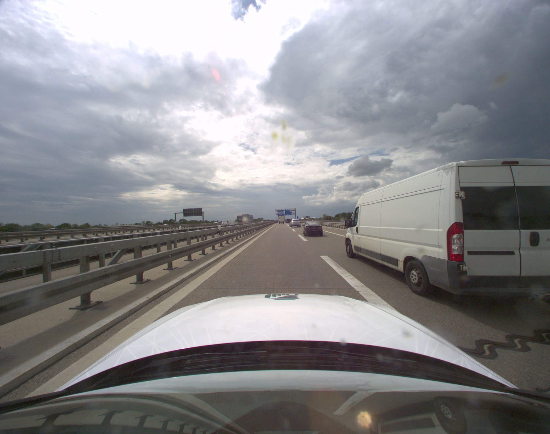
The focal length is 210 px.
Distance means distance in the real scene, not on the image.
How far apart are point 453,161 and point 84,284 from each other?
5993 millimetres

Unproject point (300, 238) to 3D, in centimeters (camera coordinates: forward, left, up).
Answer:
(1658, -177, -177)

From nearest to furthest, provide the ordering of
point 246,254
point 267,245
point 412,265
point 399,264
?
point 412,265
point 399,264
point 246,254
point 267,245

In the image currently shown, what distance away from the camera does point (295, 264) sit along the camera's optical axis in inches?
267

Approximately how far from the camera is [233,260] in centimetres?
759

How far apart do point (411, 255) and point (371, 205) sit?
2234 mm

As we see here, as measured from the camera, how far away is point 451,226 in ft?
10.5

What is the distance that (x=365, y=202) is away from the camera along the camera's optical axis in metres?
6.63

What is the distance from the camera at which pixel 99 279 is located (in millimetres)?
3407

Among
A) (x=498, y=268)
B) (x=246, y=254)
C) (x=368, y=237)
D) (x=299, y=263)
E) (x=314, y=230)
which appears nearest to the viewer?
(x=498, y=268)

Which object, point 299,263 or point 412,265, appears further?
point 299,263

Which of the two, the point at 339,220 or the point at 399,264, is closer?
the point at 399,264

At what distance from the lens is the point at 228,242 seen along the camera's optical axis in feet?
41.9

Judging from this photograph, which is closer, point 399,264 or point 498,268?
point 498,268

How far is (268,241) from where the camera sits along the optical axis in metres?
14.3

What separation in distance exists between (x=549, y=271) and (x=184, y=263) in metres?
8.08

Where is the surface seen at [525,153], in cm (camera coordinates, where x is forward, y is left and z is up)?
(274, -328, 83)

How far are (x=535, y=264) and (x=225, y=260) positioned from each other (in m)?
7.43

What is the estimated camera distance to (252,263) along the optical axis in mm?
6952

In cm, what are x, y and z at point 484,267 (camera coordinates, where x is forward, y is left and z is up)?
(268, -268, -67)

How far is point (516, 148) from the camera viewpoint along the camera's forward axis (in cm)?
275

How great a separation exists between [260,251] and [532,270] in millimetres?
8221

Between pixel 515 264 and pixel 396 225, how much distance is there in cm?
213
